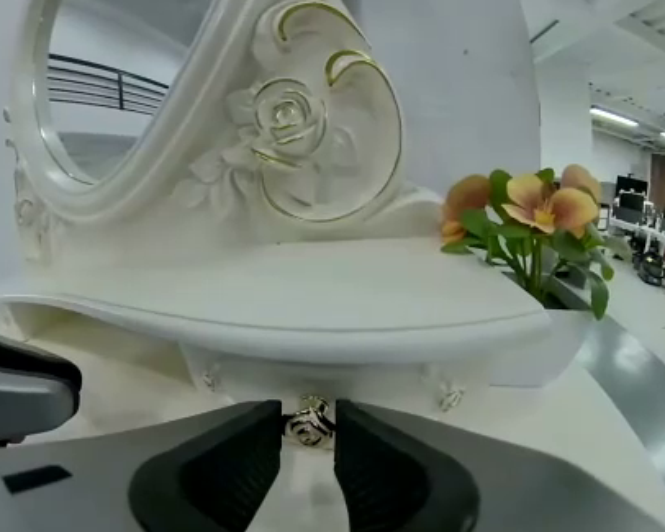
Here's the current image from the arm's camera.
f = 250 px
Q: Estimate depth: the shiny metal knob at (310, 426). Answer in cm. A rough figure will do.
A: 10 centimeters
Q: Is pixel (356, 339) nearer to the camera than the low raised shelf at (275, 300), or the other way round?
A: pixel (356, 339)
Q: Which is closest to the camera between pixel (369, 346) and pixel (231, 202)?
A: pixel (369, 346)
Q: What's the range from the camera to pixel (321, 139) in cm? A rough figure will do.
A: 17 centimeters
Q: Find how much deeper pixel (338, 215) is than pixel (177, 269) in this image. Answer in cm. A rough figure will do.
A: 3 centimeters
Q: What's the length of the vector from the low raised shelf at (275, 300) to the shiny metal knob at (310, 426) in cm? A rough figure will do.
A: 6 centimeters
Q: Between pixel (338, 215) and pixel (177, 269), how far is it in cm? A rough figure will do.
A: 13 centimeters
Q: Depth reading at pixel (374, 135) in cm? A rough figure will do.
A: 17 centimeters
